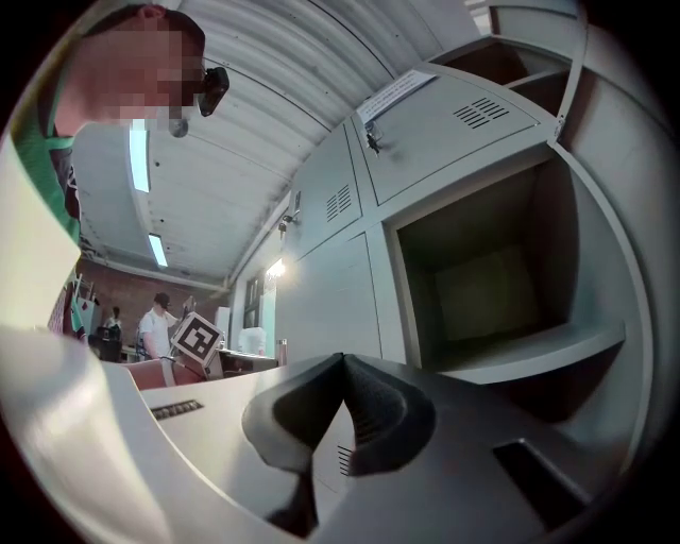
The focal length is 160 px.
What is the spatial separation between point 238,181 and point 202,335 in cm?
208.8

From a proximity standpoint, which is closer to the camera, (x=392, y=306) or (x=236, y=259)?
(x=392, y=306)

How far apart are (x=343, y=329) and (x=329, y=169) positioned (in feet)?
1.27

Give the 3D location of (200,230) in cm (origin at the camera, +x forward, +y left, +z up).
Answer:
(215.7, 244.4, 78.7)

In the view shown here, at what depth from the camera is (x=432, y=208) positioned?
0.19 metres

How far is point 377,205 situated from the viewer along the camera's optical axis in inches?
9.15

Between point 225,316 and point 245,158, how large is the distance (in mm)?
3188

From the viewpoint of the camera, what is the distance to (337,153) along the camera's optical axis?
0.37 m

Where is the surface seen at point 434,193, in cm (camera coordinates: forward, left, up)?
(17.2, -11.3, 10.2)

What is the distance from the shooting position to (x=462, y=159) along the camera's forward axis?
0.475 feet

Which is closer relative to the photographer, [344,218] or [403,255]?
[403,255]

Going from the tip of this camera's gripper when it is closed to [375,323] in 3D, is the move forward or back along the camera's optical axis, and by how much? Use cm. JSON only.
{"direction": "forward", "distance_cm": 8.6}

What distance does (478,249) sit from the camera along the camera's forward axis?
33.5cm

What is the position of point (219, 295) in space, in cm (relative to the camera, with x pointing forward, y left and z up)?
(366.7, 331.4, -53.5)

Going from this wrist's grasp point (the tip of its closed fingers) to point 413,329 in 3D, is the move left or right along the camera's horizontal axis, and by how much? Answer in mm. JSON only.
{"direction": "right", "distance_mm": 90}

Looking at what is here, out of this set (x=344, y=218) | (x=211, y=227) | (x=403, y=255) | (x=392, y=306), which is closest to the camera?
(x=392, y=306)

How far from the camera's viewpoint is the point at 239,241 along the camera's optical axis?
2.65m

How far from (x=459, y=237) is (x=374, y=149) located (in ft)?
0.74

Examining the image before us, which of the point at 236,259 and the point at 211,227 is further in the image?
the point at 236,259

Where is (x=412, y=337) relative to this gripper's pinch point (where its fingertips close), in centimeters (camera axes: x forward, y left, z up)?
(6.4, -8.7, -1.8)

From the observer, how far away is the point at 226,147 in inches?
44.97

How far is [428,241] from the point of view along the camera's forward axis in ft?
0.90

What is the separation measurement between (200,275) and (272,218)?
11.117 ft

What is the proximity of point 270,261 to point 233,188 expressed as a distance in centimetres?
152.9

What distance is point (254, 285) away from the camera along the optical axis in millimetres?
3394

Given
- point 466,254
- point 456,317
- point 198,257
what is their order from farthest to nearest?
point 198,257 → point 456,317 → point 466,254

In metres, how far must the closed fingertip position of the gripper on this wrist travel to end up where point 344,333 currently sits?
0.12
